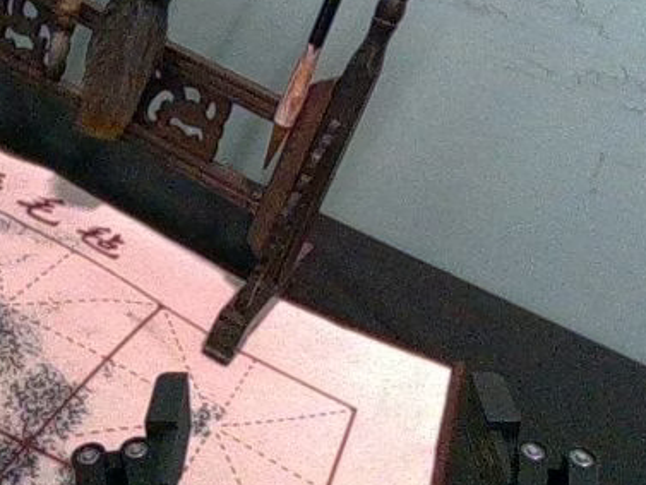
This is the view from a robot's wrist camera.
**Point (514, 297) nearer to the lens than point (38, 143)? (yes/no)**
No.

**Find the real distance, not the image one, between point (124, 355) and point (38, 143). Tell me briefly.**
distance from point (124, 355) to point (38, 143) is roughly 17.6 centimeters

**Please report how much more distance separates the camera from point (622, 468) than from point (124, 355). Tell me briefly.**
Taking point (124, 355) as the reference, point (622, 468) is farther away by 7.1 centimeters.

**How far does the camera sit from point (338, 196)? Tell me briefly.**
Measured from the camera, point (338, 196) is 45.7 centimeters away.

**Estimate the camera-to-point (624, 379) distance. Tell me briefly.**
Measured from the camera, point (624, 379) is 42.7 centimeters away.

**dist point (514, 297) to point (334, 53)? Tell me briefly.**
The actual distance between point (514, 297) and point (334, 53) is close to 19.8 centimeters.

